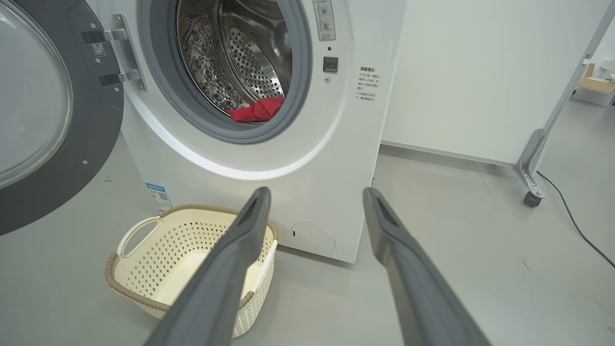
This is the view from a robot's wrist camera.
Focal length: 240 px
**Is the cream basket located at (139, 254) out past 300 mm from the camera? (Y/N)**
Y

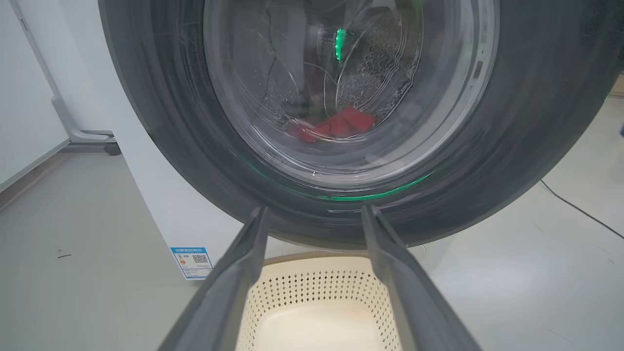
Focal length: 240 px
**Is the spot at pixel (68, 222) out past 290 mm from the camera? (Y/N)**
Y

